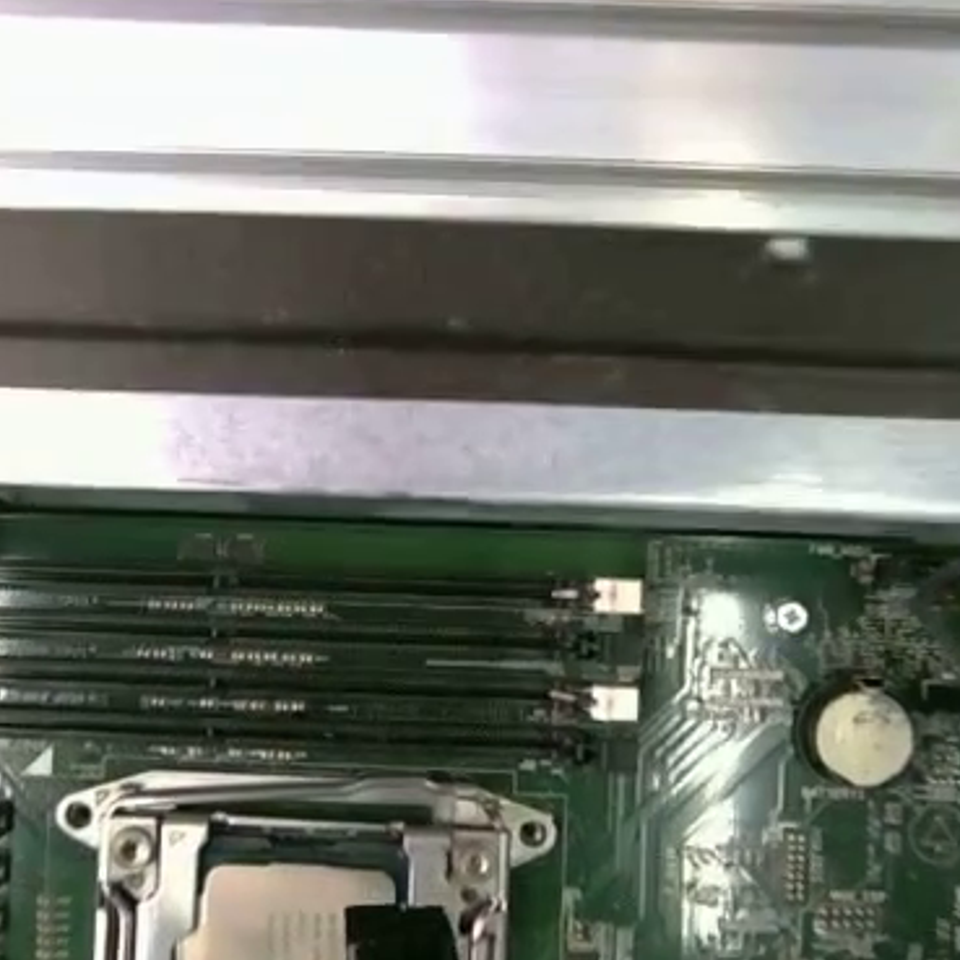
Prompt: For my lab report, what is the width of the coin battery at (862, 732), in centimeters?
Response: 2.1 centimeters

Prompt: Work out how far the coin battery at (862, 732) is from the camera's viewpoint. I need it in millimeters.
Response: 208 millimeters

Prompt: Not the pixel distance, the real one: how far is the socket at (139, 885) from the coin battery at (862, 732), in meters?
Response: 0.150 meters

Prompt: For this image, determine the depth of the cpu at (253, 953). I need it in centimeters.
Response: 20.5 centimeters

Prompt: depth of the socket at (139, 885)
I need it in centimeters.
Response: 21.1 centimeters

